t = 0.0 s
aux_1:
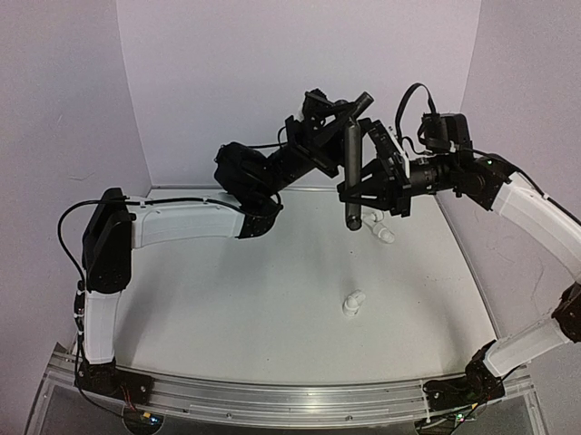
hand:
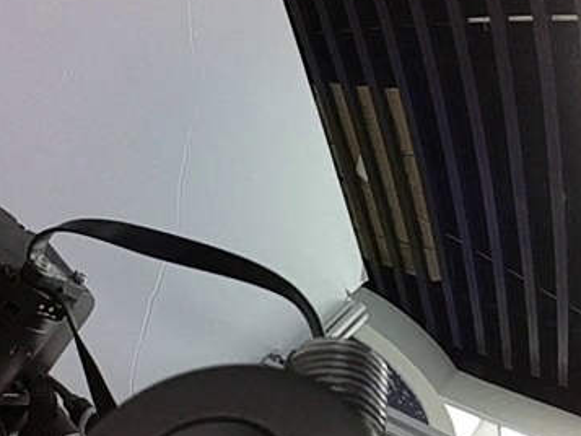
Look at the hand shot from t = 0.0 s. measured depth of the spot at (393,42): 6.6 ft
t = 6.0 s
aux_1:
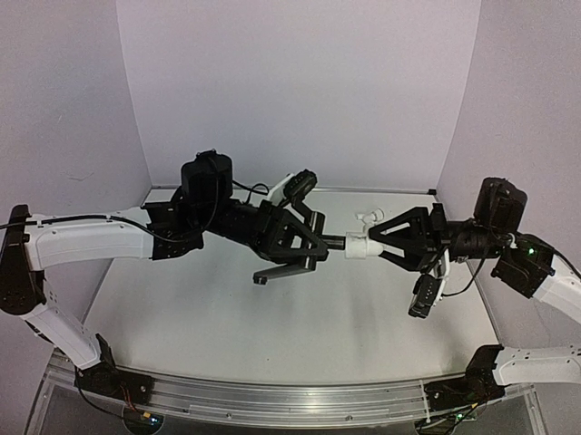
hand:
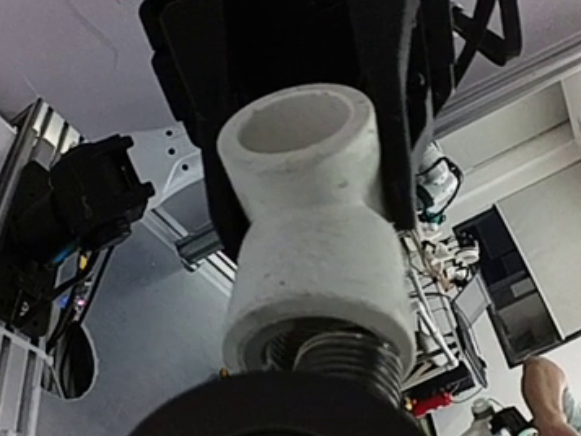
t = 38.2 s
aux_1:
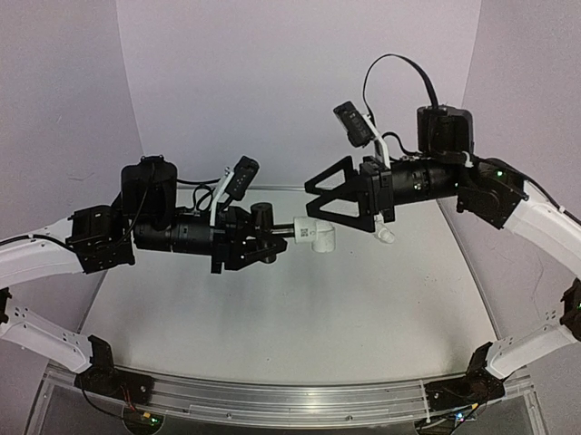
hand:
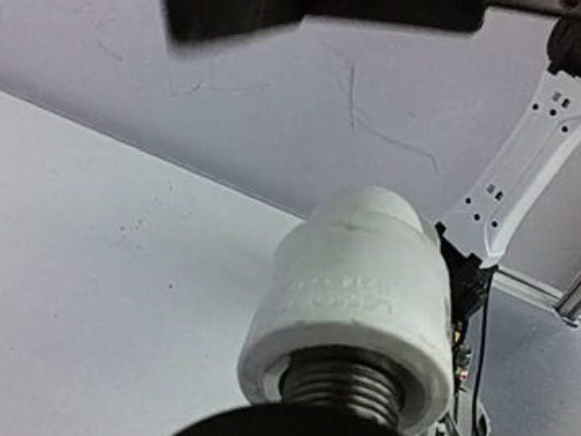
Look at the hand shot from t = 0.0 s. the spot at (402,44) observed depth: 6.6 ft
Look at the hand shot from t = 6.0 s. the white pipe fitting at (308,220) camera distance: 0.3 ft
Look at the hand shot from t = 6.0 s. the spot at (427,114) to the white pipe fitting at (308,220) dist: 0.3 ft
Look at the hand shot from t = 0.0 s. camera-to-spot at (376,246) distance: 9.0 ft
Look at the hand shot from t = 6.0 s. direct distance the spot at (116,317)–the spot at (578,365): 15.8 ft
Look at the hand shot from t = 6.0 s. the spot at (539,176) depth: 17.8 ft
